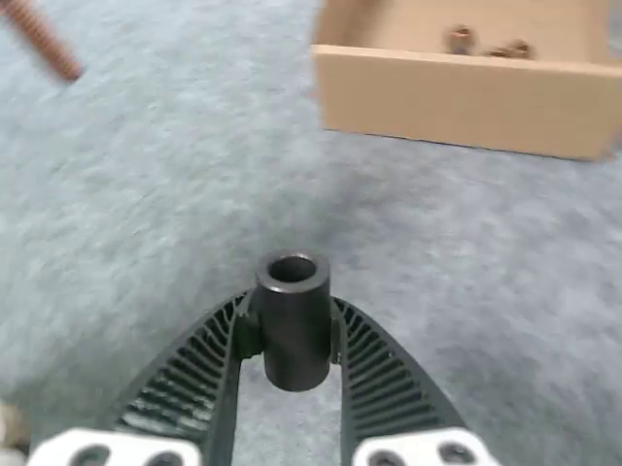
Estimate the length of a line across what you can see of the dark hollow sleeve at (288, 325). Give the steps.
True span ≈ 4.1 cm
Edges: (288, 390), (290, 252)
Apparent span = √((290 - 288)² + (390 - 252)²) = 138 px
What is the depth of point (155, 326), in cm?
25.6
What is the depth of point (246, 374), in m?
0.237
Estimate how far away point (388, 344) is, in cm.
10.7
